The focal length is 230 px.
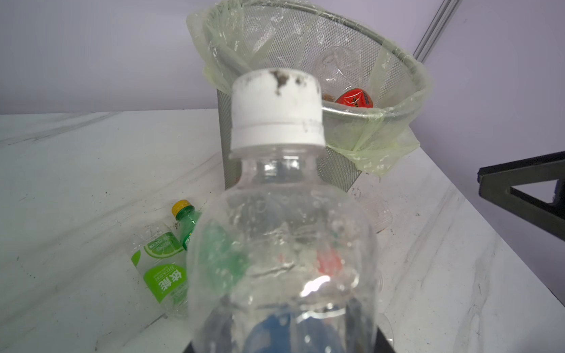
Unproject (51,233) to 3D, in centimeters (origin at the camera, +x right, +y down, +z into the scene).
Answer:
(-34.6, 8.1, 35.5)

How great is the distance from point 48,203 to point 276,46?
43.7 cm

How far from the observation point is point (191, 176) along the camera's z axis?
46.9cm

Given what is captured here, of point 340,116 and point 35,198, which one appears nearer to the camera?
point 340,116

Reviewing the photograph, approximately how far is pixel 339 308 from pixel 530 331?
59.8cm

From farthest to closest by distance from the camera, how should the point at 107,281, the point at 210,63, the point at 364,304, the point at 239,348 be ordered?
the point at 107,281
the point at 364,304
the point at 210,63
the point at 239,348

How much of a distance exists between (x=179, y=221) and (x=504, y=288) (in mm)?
639

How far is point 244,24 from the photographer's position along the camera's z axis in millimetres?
313

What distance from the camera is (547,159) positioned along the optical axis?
0.472 ft

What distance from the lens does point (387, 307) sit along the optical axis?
379mm

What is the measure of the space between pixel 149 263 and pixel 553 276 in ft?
2.70

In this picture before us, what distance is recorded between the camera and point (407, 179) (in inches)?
23.48

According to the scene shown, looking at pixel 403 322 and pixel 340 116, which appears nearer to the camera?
pixel 340 116

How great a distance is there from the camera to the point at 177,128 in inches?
21.45

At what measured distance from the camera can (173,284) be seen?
292 millimetres

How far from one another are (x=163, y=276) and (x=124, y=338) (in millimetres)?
89

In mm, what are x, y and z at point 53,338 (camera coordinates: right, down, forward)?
(-276, 184, 283)

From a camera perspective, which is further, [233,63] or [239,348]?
[233,63]

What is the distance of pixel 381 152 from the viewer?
24.4 cm

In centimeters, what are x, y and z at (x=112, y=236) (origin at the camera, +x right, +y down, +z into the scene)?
(-26.6, 8.9, 36.8)

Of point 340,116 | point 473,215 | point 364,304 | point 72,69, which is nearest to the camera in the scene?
point 340,116

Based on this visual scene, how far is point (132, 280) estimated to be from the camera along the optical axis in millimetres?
337

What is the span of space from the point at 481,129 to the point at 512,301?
40.2 cm
